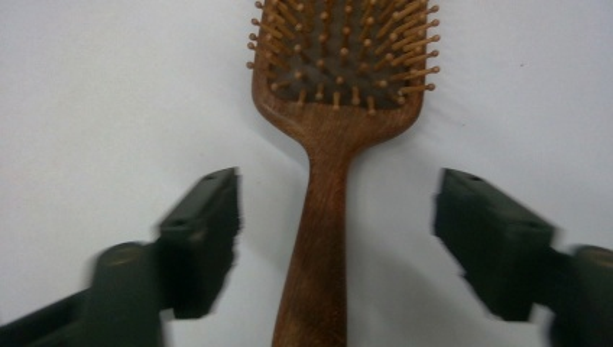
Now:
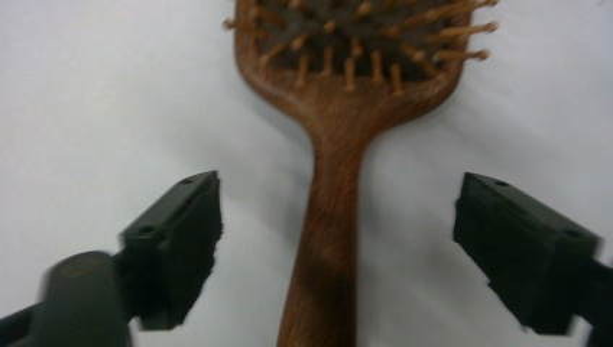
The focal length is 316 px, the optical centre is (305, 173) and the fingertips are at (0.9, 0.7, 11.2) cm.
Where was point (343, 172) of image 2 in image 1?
[333, 176]
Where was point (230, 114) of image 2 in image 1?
[244, 138]
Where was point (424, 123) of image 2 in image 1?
[398, 146]
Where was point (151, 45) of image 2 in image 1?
[188, 88]
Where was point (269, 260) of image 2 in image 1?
[270, 260]
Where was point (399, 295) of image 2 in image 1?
[383, 289]
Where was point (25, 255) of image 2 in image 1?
[60, 252]
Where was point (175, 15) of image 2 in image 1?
[209, 67]
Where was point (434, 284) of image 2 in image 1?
[414, 278]
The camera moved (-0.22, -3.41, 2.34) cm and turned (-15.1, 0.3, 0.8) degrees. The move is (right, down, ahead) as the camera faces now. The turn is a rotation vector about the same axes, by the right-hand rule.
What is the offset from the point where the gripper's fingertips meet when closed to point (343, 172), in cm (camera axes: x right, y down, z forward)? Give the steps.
In image 1: (333, 176)
Lens distortion: small
Without the rotation = (333, 176) rotated by (15.1, -0.3, -0.8) degrees = (332, 91)
Parallax in y = 91 - 172 = -81 px
Pixels from centre = 91 - 173 = -82 px
Depth = (focal length * move down - pixels from centre * move ahead) / parallax = (316 * (-3.41) - (-82) * 2.34) / (-81) = (-1077.56 - (-191.88)) / (-81) = -885.68 / (-81) = 10.9 cm
Right of the camera = (x - centre x) * depth / focal length = (343 - 305) * 10.9 / 316 = 1.3 cm
Down from the camera = (y - centre y) * depth / focal length = (172 - 173) * 10.9 / 316 = 0.0 cm
Offset = (right, down, depth) - fingertips = (1.3, 0.0, 10.9) - (0.9, 0.7, 11.2) = (0.4, -0.7, -0.3) cm
If I closed now, would that point be between the fingertips? yes
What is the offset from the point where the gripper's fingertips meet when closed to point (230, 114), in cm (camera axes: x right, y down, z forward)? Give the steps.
In image 1: (244, 138)
Lens distortion: small
Without the rotation = (244, 138) rotated by (15.1, -0.3, -0.8) degrees = (237, 50)
Parallax in y = 50 - 114 = -64 px
Pixels from centre = 50 - 173 = -123 px
Depth = (focal length * move down - pixels from centre * move ahead) / parallax = (316 * (-3.41) - (-123) * 2.34) / (-64) = (-1077.56 - (-287.82)) / (-64) = -789.74 / (-64) = 12.3 cm
Right of the camera = (x - centre x) * depth / focal length = (230 - 305) * 12.3 / 316 = -2.9 cm
Down from the camera = (y - centre y) * depth / focal length = (114 - 173) * 12.3 / 316 = -2.3 cm
Offset = (right, down, depth) - fingertips = (-2.9, -2.3, 12.3) - (0.9, 0.7, 11.2) = (-3.8, -3.0, 1.1) cm
If I closed now, would that point be between the fingertips? no
